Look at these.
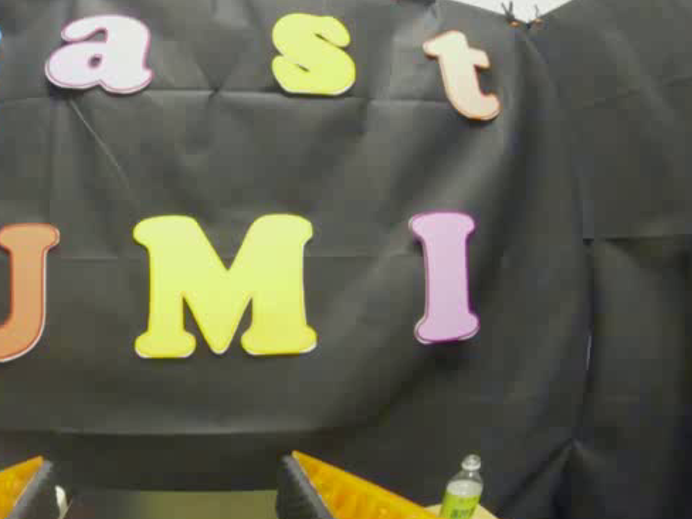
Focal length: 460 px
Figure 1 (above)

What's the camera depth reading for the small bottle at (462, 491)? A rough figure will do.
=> about 63 centimeters
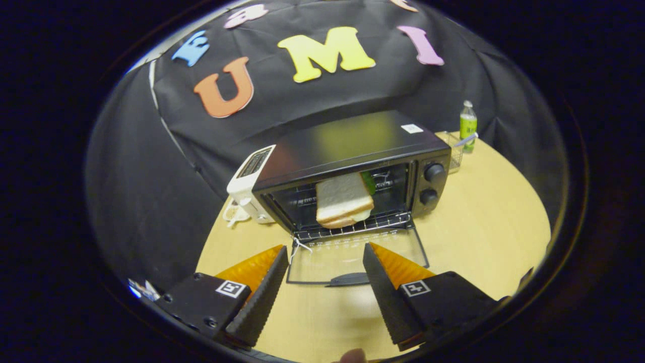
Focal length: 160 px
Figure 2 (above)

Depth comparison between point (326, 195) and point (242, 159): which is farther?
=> point (242, 159)
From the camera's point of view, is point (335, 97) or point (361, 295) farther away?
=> point (335, 97)
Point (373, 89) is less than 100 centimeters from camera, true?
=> yep
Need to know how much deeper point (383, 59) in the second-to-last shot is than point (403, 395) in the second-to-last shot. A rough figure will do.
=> about 15 centimeters
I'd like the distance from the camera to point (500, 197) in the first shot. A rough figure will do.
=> about 108 centimeters
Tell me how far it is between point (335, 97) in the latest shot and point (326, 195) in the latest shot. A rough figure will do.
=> about 47 centimeters
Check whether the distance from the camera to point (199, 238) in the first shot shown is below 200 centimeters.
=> yep
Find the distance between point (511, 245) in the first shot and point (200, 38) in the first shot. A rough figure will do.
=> about 90 centimeters
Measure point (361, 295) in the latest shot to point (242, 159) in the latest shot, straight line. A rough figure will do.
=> about 72 centimeters
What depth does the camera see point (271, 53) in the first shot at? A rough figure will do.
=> about 95 centimeters
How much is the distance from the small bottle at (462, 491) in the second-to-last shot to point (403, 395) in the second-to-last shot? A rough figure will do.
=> about 32 centimeters
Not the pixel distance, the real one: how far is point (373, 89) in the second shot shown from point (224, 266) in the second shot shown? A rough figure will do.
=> about 87 centimeters
